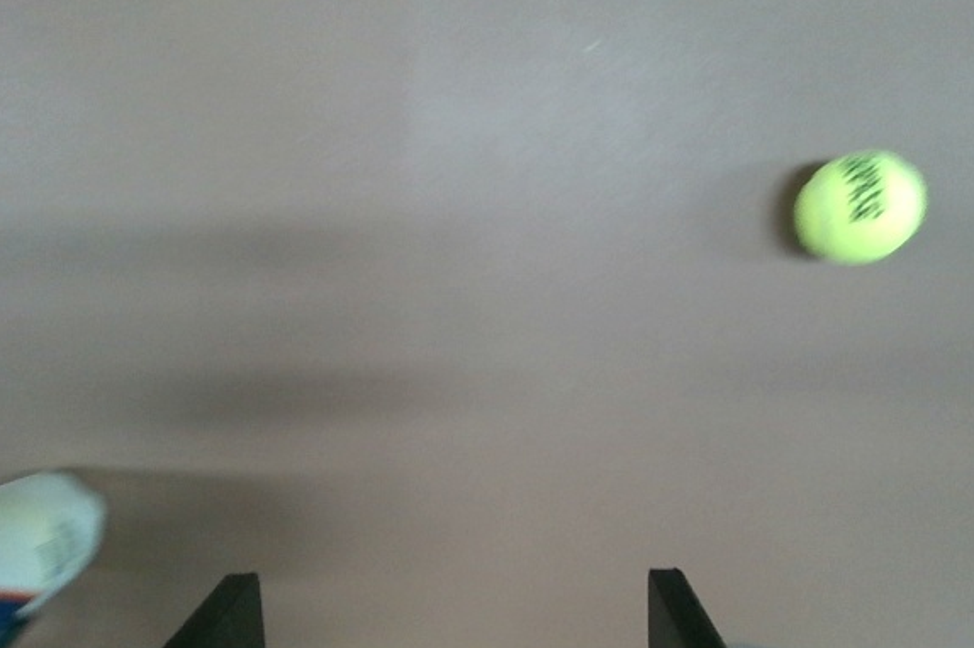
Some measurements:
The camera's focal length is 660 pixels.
From the wrist camera view, how far is the yellow-green tennis ball from the fingertips?
33.9 cm.
